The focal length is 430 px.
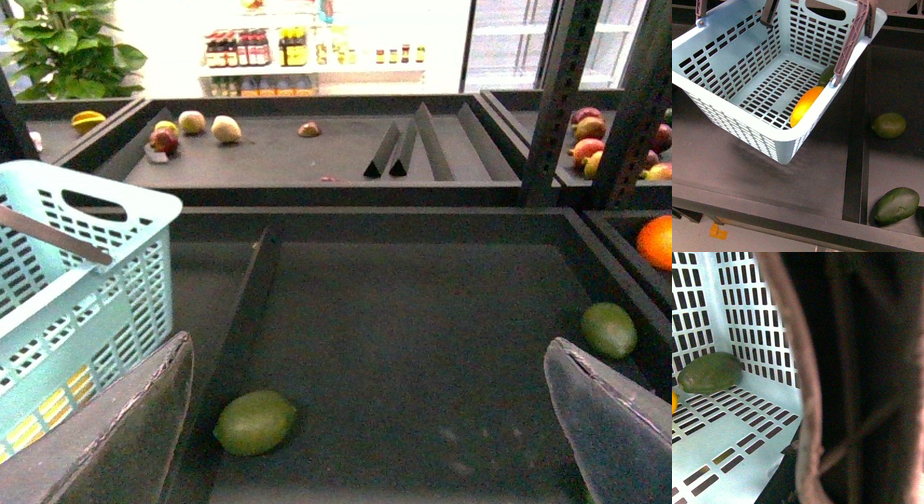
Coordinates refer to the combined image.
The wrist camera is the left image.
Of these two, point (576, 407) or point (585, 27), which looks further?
point (585, 27)

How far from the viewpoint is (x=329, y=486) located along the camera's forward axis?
46.8 centimetres

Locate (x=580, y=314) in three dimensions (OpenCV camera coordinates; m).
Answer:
(0.395, 0.101, 0.692)

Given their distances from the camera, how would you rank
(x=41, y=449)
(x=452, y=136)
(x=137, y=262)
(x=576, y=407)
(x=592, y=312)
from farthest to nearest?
(x=452, y=136) → (x=592, y=312) → (x=137, y=262) → (x=576, y=407) → (x=41, y=449)

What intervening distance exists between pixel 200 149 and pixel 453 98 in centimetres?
89.8

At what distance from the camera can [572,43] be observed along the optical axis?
682 millimetres

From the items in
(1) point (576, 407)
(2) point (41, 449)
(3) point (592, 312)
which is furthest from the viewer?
(3) point (592, 312)

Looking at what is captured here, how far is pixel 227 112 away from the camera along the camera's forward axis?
5.280 ft

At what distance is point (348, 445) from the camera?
1.663 feet

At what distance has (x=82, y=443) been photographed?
65 mm

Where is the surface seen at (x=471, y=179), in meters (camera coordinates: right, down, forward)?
(0.343, -0.182, 1.084)

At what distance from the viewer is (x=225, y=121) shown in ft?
4.488

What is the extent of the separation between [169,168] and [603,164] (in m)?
1.065

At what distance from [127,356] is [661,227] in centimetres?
87.8

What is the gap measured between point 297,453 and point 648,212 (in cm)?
79.1

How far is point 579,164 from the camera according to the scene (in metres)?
1.116

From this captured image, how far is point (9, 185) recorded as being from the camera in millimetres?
529

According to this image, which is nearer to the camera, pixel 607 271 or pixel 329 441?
pixel 329 441

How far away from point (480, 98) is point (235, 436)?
53.29 inches

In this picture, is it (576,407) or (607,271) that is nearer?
(576,407)

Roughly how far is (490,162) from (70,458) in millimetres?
1182

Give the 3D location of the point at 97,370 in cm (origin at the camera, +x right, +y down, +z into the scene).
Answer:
(-25.2, 12.5, 44.8)

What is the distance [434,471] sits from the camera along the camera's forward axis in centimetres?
48.0
